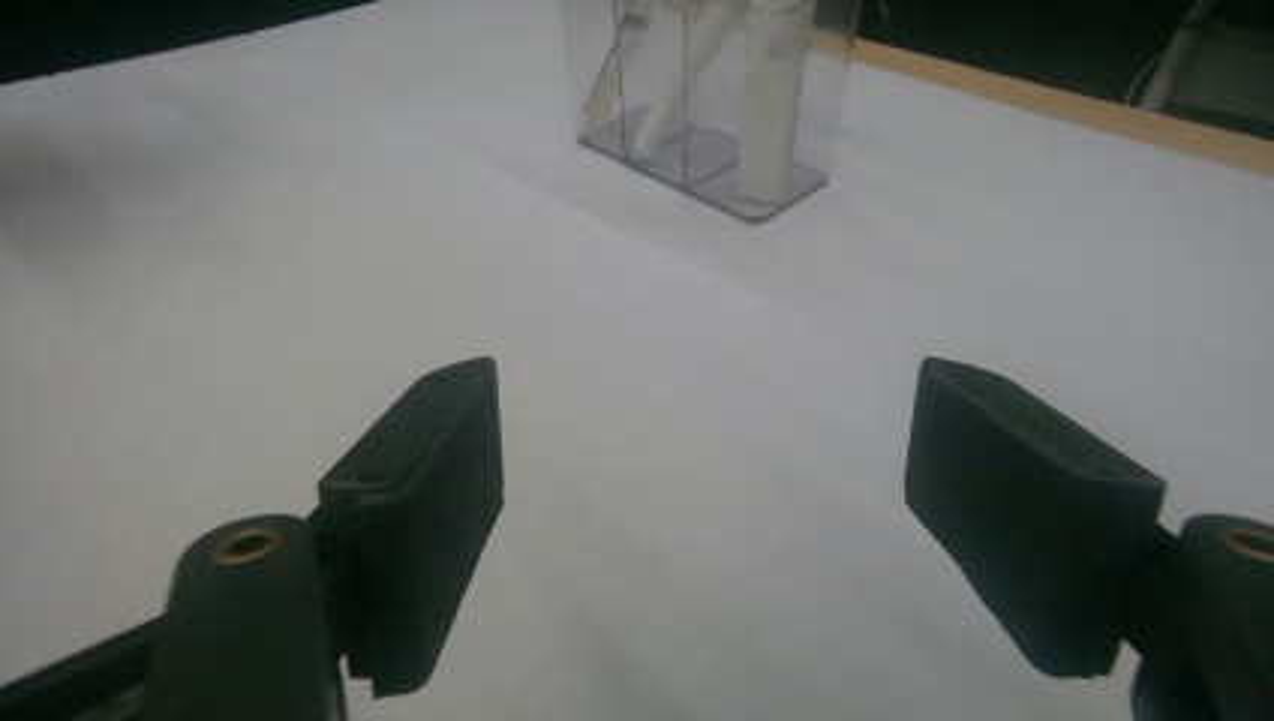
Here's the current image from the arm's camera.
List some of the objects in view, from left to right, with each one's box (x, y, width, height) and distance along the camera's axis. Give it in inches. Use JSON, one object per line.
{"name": "clear plastic organizer", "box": [562, 0, 297, 222], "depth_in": 10.2}
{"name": "white cylindrical tube", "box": [634, 0, 108, 162], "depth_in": 9.8}
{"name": "white cylindrical tube", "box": [736, 0, 78, 204], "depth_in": 9.0}

